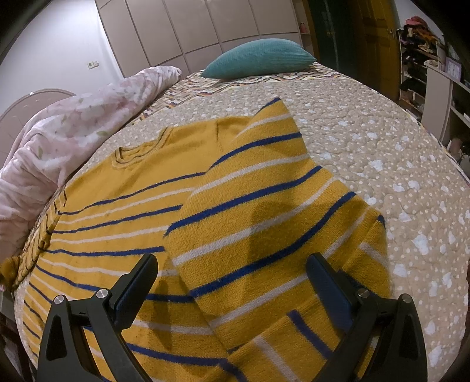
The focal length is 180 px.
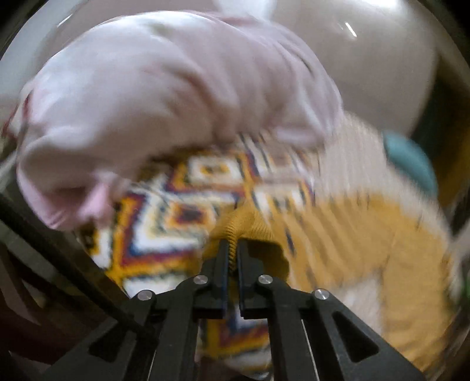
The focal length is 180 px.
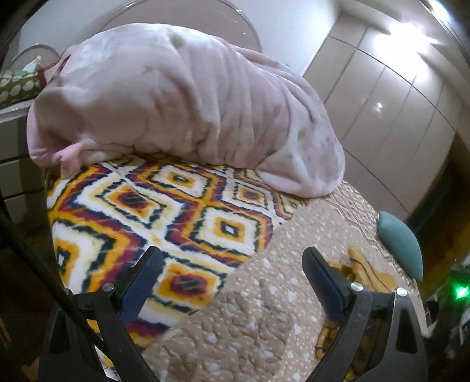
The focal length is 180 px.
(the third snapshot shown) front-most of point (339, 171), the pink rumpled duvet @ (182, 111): pink rumpled duvet @ (182, 111)
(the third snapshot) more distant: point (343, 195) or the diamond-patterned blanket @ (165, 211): point (343, 195)
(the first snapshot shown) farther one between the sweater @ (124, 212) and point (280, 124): sweater @ (124, 212)
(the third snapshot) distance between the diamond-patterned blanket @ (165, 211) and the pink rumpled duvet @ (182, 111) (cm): 15.0
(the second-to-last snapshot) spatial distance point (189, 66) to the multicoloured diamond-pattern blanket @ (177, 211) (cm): 18.9
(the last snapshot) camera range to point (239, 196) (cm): 35.3
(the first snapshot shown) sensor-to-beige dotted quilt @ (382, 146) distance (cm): 15.2
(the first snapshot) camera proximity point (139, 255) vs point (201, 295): point (201, 295)
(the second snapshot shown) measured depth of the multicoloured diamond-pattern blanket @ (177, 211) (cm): 21.4
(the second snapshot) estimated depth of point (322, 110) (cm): 45.0
